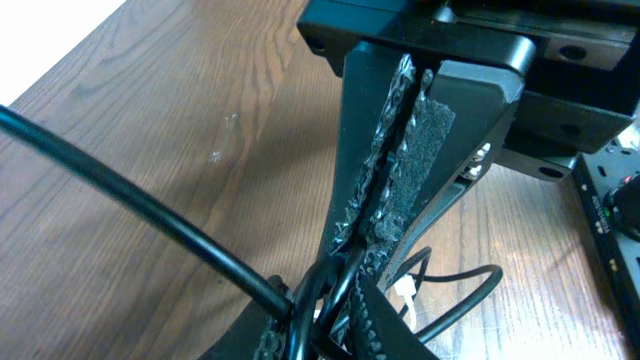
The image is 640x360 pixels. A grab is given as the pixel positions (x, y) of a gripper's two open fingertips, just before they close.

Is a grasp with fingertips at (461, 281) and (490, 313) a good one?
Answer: Yes

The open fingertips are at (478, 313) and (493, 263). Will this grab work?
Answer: No

